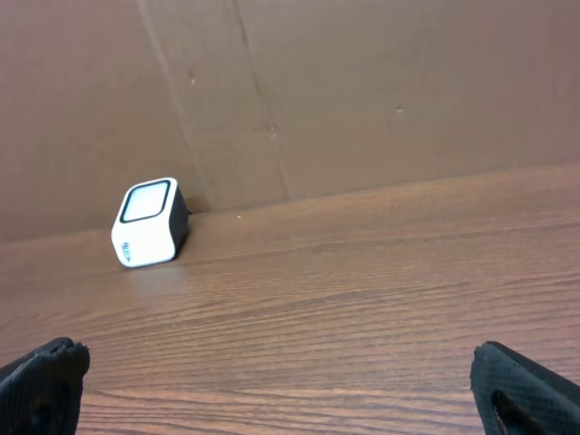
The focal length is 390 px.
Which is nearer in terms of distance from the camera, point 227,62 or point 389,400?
point 389,400

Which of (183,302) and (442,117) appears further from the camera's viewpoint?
(442,117)

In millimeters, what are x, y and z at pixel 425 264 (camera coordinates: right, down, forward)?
(145, 49, 418)

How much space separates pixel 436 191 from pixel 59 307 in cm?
54.6

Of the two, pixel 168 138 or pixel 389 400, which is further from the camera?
pixel 168 138

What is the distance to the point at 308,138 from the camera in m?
0.607

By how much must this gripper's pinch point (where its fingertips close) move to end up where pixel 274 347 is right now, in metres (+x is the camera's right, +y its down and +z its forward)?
(-0.013, 0.086, 0.267)

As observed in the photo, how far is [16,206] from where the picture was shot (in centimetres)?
81.6

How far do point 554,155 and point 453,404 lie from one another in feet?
1.435

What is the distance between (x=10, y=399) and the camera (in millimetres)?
70

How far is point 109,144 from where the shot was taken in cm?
68.8

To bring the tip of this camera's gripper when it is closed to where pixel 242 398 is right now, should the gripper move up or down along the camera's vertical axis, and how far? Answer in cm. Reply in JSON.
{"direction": "down", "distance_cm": 11.3}

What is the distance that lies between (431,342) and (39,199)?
798 mm

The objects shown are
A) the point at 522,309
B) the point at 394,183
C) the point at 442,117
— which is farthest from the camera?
the point at 394,183

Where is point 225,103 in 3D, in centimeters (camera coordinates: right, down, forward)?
(-10.0, -17.7, 60.7)

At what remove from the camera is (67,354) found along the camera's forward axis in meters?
0.088

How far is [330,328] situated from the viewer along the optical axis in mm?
366

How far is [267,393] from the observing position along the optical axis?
318 mm

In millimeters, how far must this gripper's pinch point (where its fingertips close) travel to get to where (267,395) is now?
246

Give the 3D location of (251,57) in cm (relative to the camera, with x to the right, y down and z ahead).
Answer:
(-5.5, -23.2, 56.4)

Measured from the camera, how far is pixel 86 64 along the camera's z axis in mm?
623

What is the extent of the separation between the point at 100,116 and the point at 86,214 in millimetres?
221

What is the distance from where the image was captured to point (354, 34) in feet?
1.719

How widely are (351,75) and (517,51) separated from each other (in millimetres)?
212

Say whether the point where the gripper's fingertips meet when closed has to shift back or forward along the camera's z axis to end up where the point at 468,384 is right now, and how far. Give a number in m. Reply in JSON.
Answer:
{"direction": "forward", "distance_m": 0.186}

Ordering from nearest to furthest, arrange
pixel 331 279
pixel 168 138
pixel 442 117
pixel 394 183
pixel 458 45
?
pixel 331 279, pixel 458 45, pixel 442 117, pixel 394 183, pixel 168 138

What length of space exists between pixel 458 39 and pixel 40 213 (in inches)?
32.74
